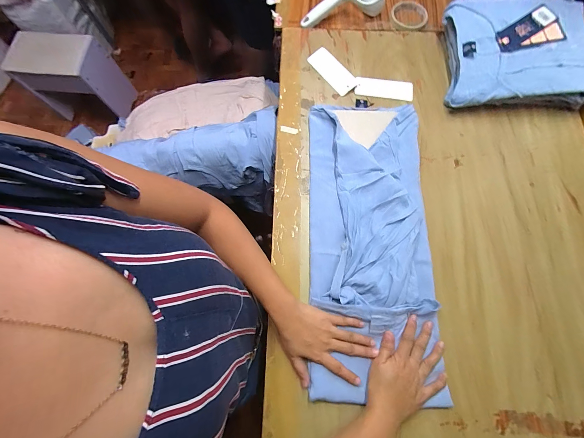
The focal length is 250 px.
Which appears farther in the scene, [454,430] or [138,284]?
[454,430]

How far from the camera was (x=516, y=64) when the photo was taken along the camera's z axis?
48.0 centimetres

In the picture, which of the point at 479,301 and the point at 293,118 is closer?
the point at 479,301

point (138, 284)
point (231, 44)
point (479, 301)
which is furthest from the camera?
point (231, 44)

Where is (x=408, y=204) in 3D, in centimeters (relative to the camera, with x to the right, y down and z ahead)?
(20.0, -2.4, 43.7)

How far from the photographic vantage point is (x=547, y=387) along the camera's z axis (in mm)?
377

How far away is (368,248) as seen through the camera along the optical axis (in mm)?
410

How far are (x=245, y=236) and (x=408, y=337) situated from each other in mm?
286

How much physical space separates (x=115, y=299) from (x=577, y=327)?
2.102 feet

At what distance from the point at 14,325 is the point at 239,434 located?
120.9 centimetres

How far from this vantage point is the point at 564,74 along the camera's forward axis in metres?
0.472

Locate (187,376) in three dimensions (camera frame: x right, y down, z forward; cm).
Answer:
(-8.4, 12.7, 20.4)

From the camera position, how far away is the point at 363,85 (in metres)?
0.538

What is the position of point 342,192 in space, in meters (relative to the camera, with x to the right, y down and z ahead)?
(0.089, -0.046, 0.445)

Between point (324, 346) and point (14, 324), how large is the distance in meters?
0.331

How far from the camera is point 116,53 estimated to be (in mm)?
1684

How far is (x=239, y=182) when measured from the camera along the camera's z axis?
0.630m

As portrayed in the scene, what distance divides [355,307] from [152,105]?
1012mm

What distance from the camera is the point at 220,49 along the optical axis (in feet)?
5.084

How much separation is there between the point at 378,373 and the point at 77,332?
0.356 metres

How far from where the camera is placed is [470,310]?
418mm

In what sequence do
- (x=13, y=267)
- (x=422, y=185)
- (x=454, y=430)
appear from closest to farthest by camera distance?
(x=13, y=267), (x=454, y=430), (x=422, y=185)
